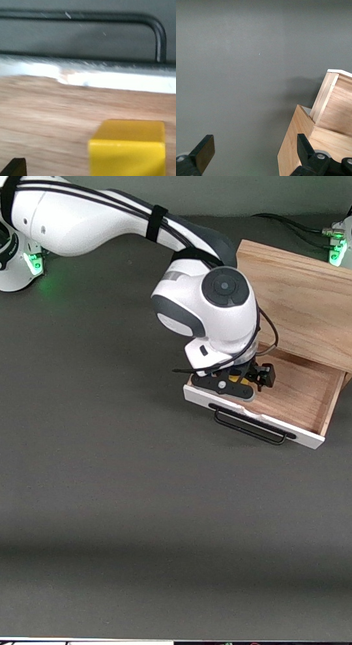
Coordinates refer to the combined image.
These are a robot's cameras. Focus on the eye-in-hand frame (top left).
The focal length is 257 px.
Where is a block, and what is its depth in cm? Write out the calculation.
Pixel: (127, 167)
Edge pixels: (89, 167), (165, 167)
Size in the image = 165 − 89 = 76 px
Real size ≈ 4.7 cm
Depth = focal length × real size / size in the image = 257 × 4.7 / 76 = 15.9 cm
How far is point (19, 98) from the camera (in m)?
0.22
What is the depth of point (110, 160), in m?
0.16
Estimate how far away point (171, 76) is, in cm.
13.9
